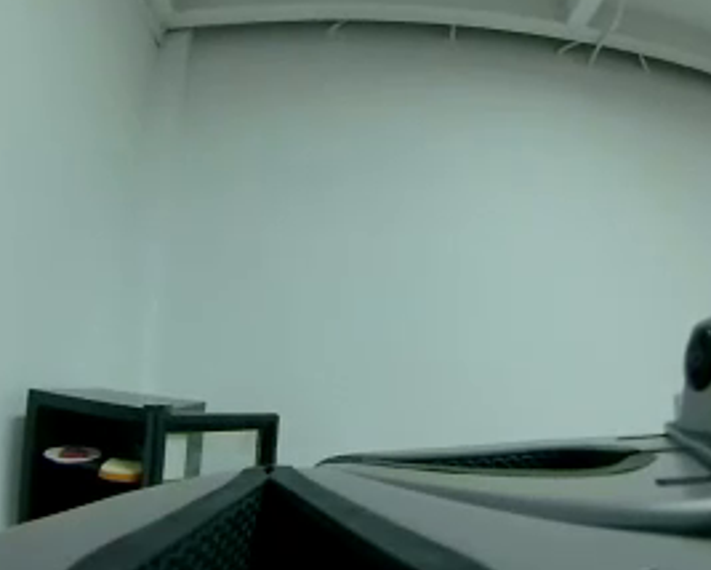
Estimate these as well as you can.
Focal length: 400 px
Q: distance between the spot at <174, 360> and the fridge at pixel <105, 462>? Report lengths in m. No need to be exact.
0.6 m
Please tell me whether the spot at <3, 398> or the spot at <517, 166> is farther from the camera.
The spot at <517, 166>
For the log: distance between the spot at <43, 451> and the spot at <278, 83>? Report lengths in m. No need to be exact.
1.7 m
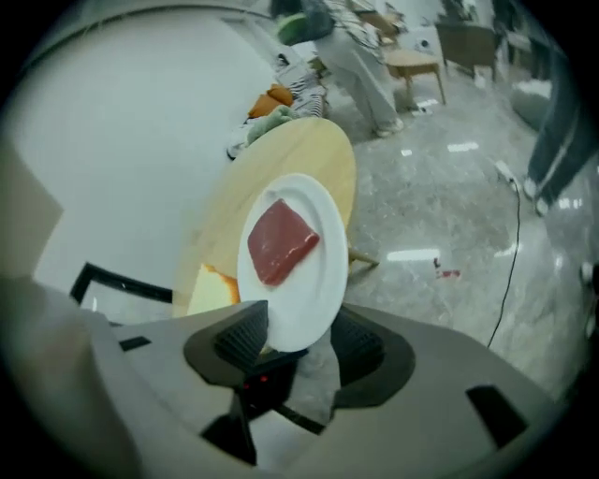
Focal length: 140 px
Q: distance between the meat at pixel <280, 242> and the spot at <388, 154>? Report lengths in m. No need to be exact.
1.2 m
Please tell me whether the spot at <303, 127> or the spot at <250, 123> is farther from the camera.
The spot at <250, 123>
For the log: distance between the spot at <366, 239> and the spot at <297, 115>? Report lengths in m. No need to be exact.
1.0 m
